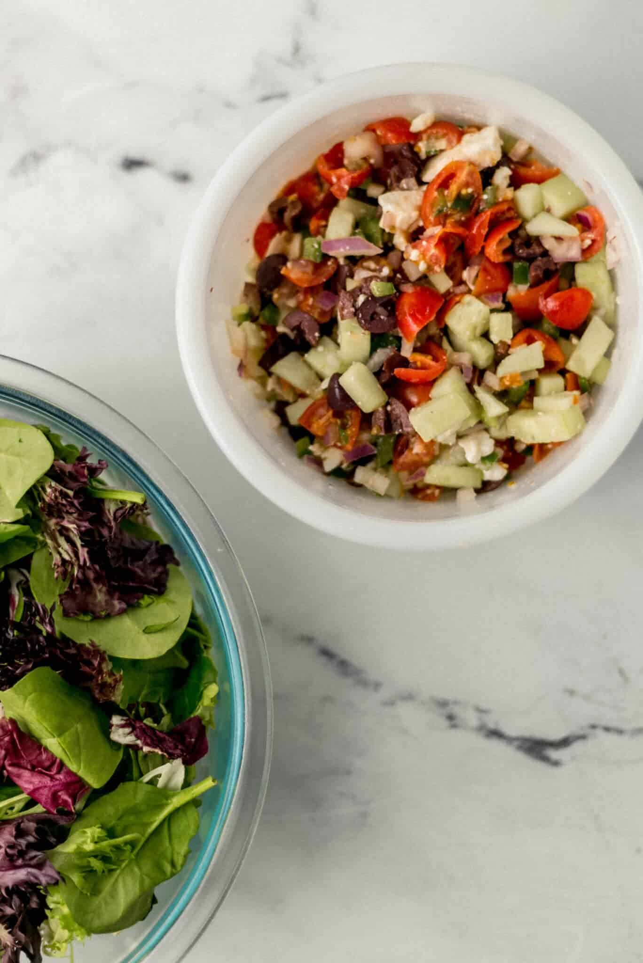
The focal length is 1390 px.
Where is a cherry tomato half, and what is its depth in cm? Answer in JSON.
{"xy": [339, 171], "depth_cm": 56.7}
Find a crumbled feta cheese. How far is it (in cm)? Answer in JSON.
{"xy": [469, 151], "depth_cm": 55.3}
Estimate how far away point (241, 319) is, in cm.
57.8
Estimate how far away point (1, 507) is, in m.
0.529
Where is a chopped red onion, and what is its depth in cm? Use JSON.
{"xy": [349, 248], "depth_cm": 56.1}
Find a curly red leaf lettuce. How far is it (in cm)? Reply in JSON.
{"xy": [97, 544], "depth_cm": 53.8}
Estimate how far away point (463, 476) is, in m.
0.569
